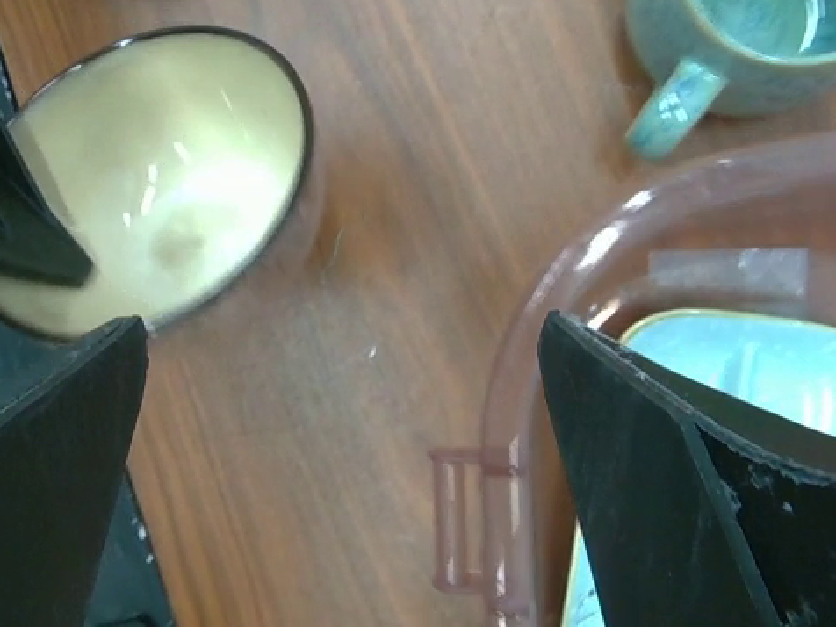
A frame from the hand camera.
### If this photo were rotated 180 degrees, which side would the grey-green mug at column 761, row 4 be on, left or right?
left

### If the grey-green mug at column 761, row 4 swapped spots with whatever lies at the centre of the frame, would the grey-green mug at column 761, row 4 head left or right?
left

